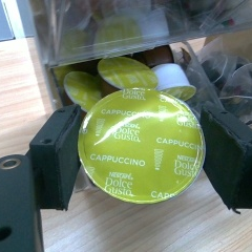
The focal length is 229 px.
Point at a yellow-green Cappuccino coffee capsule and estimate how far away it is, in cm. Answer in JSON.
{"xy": [142, 150], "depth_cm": 8.8}
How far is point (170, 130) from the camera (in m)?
0.091
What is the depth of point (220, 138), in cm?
8.4
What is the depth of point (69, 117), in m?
0.090
